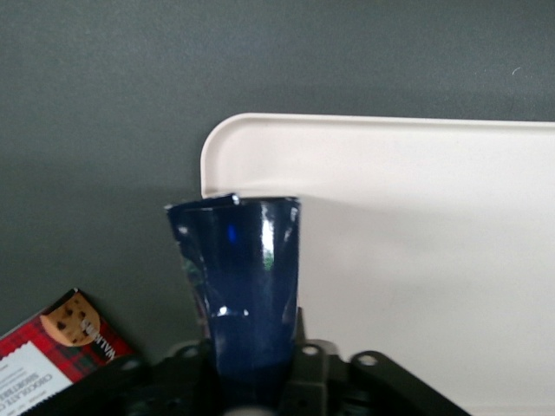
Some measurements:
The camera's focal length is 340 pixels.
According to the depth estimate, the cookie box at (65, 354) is 22.6 cm from the camera.
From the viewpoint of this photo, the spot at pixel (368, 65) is 22.4 cm away.
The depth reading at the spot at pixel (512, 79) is 23.1 cm.
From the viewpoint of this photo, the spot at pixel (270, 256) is 12.0 cm away.
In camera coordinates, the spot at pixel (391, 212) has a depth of 23.9 cm.
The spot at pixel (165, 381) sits 10.0 cm from the camera.
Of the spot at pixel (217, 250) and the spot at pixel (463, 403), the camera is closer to the spot at pixel (217, 250).
